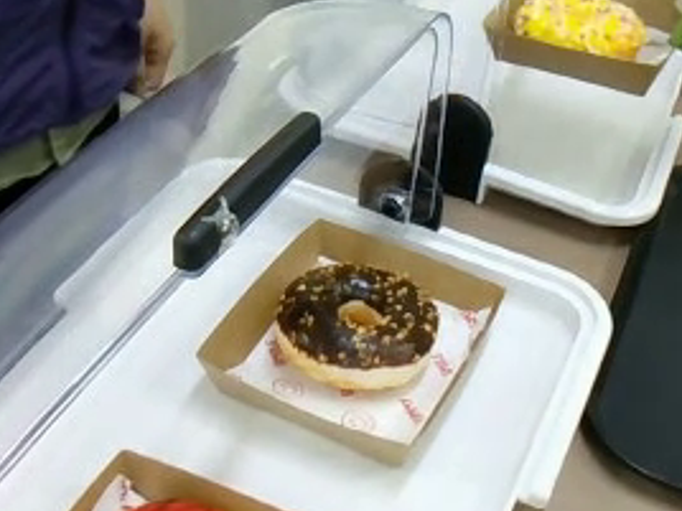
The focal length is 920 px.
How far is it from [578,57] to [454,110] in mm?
112

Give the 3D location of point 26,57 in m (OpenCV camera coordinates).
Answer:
(-0.221, -0.142, 0.615)

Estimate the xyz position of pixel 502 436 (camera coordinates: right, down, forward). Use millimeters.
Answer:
(90, 100, 500)

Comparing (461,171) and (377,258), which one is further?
(461,171)

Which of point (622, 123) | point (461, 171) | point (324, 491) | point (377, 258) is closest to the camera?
point (324, 491)

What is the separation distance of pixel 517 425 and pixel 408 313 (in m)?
0.09

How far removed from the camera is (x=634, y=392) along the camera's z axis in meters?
0.54

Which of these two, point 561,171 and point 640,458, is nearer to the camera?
point 640,458

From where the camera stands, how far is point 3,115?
620 millimetres

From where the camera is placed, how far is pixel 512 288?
583 millimetres

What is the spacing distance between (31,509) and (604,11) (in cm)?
52.4

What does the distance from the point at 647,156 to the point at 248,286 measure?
0.36 m

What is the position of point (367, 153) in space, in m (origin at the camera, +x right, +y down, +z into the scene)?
(0.020, -0.077, 0.691)

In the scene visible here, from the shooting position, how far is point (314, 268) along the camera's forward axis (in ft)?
1.91

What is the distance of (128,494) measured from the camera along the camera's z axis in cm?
43.8

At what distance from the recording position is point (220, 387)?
0.50 meters

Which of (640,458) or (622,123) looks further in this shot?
(622,123)

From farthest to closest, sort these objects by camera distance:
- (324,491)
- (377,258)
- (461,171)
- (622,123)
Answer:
(622,123)
(461,171)
(377,258)
(324,491)

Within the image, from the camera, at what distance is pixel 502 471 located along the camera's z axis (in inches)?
18.96

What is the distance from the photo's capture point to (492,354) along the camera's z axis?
54.9 cm

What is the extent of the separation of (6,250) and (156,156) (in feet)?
0.27

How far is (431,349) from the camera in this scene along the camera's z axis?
0.52 metres

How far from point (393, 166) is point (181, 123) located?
0.24 metres
